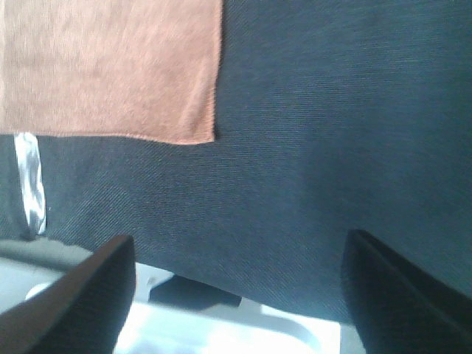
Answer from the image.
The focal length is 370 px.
[request] how do i move the hand so it points straight at the towel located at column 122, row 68, left/right and up/down
1) right 3 inches; up 2 inches
2) left 3 inches; up 2 inches
3) right 3 inches; down 2 inches
4) left 3 inches; down 2 inches
[reply] 2
[request] Need depth of the towel from the camera.
1) 11 inches
2) 6 inches
[reply] 1
